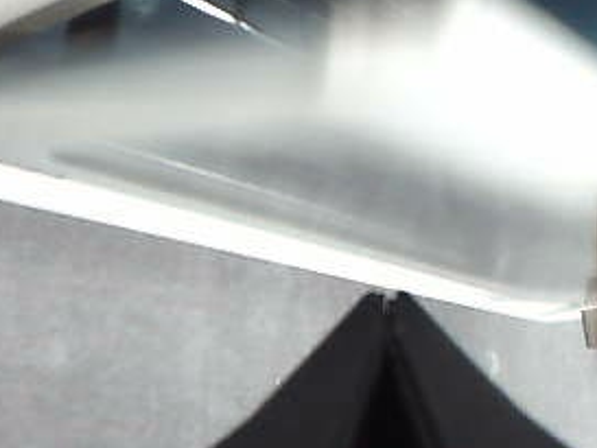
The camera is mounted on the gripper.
[request] depth of the spot at x=42, y=151
[reply] 9.7 inches
[request] How much farther than the spot at x=425, y=38 is the spot at x=462, y=280 from the camera?
[reply] 8.1 inches
[request] i need the depth for the spot at x=130, y=320
[reply] 12.7 inches
